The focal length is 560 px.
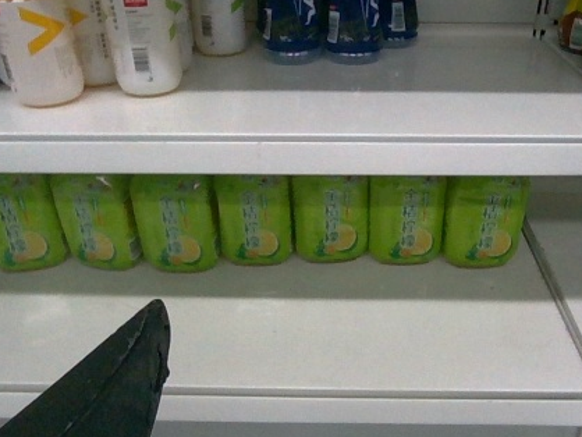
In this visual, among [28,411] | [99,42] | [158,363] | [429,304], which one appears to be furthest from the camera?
[429,304]

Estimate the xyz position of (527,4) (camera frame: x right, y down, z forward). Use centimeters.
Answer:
(32.3, -29.4, 71.9)

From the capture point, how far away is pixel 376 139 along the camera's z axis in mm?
481

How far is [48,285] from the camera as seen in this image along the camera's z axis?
74.2 centimetres

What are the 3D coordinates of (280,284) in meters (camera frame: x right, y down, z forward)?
(-0.012, 0.084, 0.719)

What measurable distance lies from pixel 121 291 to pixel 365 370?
0.323 meters

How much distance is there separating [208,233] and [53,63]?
0.274 m

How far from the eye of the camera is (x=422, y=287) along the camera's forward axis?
704 mm

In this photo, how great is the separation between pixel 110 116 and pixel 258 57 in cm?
22.3

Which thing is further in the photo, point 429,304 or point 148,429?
point 429,304

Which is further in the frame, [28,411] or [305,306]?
[305,306]

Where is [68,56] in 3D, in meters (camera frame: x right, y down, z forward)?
(-0.211, -0.156, 0.542)

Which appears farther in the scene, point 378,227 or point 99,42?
point 378,227

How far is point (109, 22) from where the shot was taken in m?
0.535

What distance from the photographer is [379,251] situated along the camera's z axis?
0.731 m

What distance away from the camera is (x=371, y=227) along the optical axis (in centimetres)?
72.2

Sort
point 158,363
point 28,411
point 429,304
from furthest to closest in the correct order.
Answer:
point 429,304 → point 158,363 → point 28,411

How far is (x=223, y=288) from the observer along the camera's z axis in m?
0.719

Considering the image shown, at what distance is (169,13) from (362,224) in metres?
0.345

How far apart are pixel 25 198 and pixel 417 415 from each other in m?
0.529

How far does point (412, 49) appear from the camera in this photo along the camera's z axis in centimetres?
69.4

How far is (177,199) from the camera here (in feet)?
2.246

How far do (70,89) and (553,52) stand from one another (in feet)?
1.878
